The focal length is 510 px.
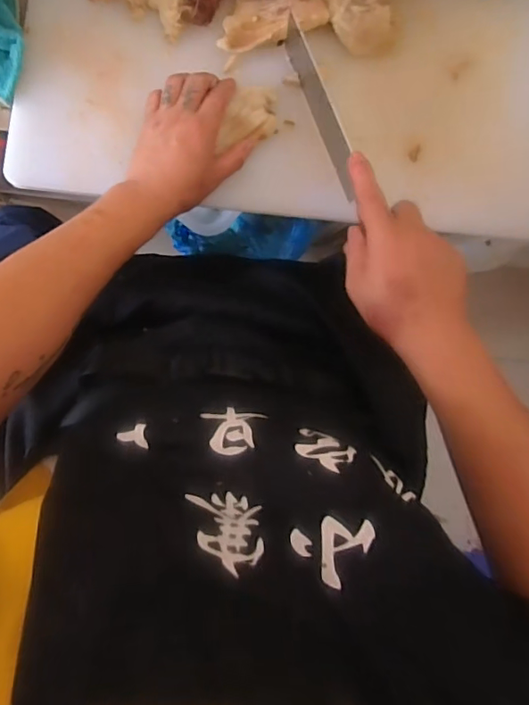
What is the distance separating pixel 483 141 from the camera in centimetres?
55.0

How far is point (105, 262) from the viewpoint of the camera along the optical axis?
0.396 metres

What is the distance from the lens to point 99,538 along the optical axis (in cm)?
23.7

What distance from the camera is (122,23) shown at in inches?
18.26

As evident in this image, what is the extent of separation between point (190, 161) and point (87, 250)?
0.423ft

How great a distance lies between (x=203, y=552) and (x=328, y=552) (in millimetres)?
64

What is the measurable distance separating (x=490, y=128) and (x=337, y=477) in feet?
1.455

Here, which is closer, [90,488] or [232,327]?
[90,488]

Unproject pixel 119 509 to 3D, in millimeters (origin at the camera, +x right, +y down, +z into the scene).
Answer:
(-70, 71, 253)

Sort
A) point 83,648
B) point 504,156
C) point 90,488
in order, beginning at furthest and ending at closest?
point 504,156 > point 90,488 > point 83,648

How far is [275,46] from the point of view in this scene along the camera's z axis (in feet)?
1.651

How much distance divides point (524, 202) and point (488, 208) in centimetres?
4.0

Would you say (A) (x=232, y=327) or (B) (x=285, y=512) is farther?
(A) (x=232, y=327)

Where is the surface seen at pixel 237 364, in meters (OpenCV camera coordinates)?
(-0.024, 0.006, 0.431)

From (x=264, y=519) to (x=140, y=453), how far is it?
0.076m

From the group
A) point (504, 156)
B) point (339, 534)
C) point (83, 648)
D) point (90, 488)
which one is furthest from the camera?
point (504, 156)

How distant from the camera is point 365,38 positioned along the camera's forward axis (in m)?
0.492

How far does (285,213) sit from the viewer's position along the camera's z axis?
0.522 metres

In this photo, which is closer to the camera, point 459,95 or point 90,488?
point 90,488

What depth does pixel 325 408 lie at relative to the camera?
41.8 centimetres

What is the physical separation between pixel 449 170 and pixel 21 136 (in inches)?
17.65

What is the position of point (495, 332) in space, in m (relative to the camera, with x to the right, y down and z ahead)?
(0.743, -0.091, 1.801)

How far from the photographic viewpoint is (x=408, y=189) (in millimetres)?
526
